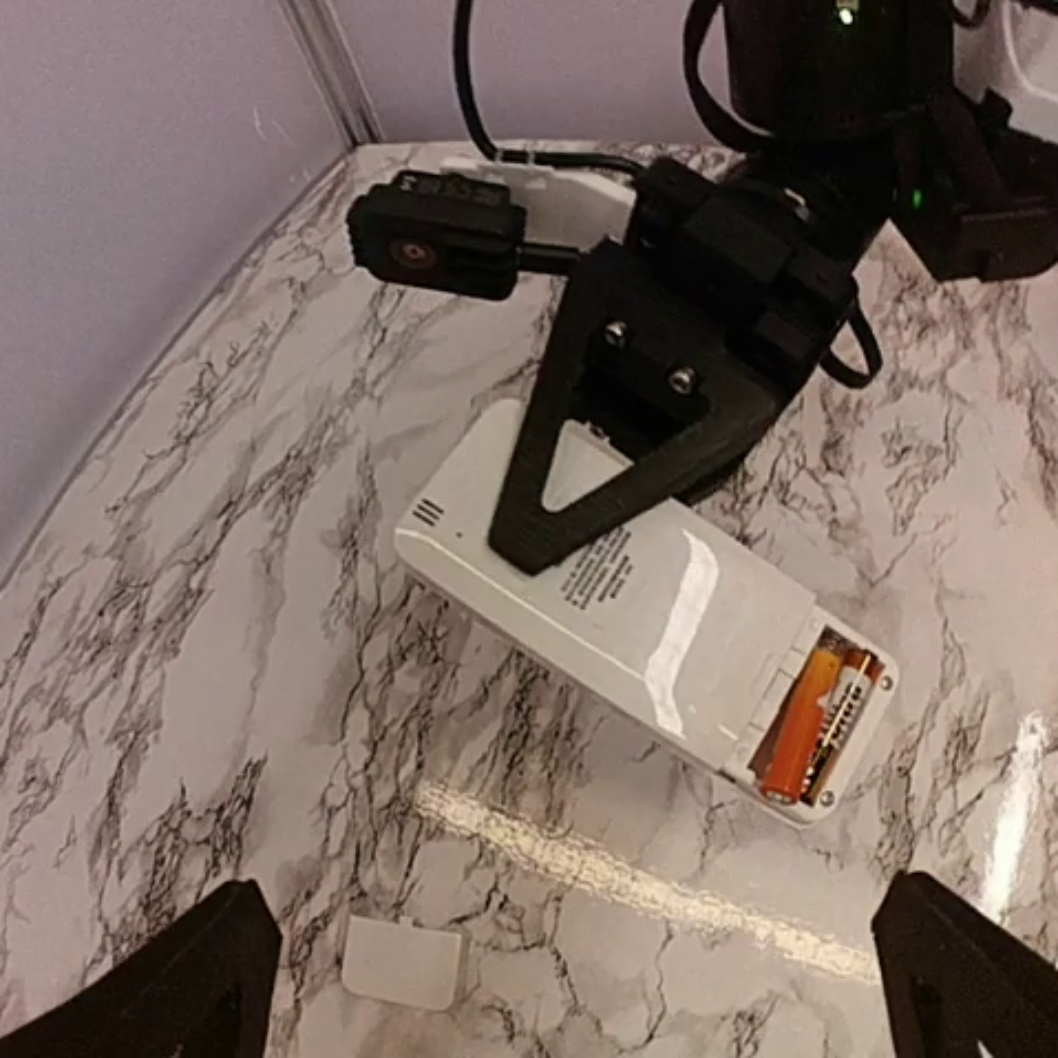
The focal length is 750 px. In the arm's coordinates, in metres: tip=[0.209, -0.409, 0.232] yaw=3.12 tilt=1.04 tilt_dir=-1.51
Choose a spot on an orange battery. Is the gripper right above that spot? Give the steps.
Orange battery: at (783, 783)
Going straight down, the gripper lands at: (659, 975)
Offset right in the image ≈ 0.040 m
Offset up in the image ≈ 0.041 m
Image right, in the arm's axes = (cos(yaw), sin(yaw)) = (cos(3.12), sin(3.12)) = (-1.000, 0.022)
Image up, in the arm's axes = (-sin(yaw), cos(yaw)) = (-0.022, -1.000)
Move = offset right × image right + offset up × image up = 0.040 × (-1.000, 0.022) + 0.041 × (-0.022, -1.000) = (-0.041, -0.040) m
Target = tip + move = (0.209, -0.409) + (-0.041, -0.040) = (0.168, -0.449) m
Length of the move = √((-0.041)² + (-0.040)²) = 0.057 m
Lined up (within 0.02 m)? 0.057 ≥ 0.02, so no
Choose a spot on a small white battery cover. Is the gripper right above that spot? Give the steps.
Small white battery cover: at (405, 964)
Going straight down, the gripper lands at: (659, 975)
Offset right in the image ≈ -0.108 m
Offset up in the image ≈ 0.005 m
Image right, in the arm's axes = (cos(yaw), sin(yaw)) = (cos(3.12), sin(3.12)) = (-1.000, 0.022)
Image up, in the arm's axes = (-sin(yaw), cos(yaw)) = (-0.022, -1.000)
Move = offset right × image right + offset up × image up = -0.108 × (-1.000, 0.022) + 0.005 × (-0.022, -1.000) = (0.108, -0.007) m
Target = tip + move = (0.209, -0.409) + (0.108, -0.007) = (0.317, -0.416) m
Length of the move = √(0.108² + (-0.007)²) = 0.108 m
Lined up (within 0.02 m)? 0.108 ≥ 0.02, so no
